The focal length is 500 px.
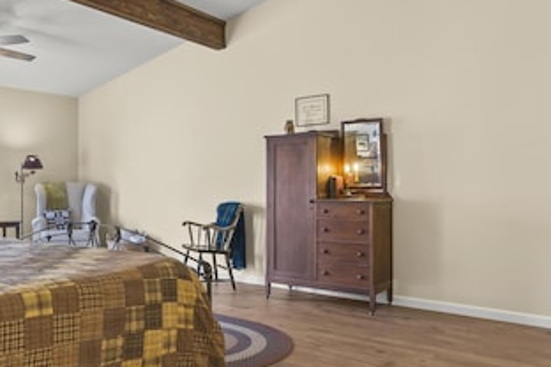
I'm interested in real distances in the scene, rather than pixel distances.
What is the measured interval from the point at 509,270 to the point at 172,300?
2930 millimetres

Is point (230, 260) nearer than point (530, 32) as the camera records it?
No

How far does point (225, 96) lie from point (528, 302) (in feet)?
11.2

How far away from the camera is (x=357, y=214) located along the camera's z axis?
4.25 meters

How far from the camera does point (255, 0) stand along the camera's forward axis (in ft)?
16.8

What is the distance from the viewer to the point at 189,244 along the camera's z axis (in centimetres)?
582

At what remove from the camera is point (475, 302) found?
4.16 metres

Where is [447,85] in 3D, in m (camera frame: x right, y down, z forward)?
(1.37, -0.79, 4.25)

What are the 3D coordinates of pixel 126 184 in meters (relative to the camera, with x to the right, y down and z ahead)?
(-2.00, 0.01, 6.48)

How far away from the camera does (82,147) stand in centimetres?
699

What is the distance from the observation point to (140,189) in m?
6.33

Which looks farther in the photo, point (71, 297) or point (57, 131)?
point (57, 131)

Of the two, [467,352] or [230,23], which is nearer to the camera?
[467,352]

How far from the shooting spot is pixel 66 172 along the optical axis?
22.6 ft

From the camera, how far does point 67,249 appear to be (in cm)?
254

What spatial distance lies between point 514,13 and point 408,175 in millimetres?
1447

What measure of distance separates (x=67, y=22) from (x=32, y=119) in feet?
7.27

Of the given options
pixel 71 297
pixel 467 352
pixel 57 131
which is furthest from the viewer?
pixel 57 131

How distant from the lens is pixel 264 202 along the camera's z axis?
207 inches

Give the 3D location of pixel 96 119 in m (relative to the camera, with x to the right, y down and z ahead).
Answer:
(-2.53, -0.90, 6.81)

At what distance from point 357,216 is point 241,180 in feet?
5.25

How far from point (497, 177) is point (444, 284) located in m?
0.96

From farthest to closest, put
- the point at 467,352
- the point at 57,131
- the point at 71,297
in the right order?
the point at 57,131 > the point at 467,352 > the point at 71,297
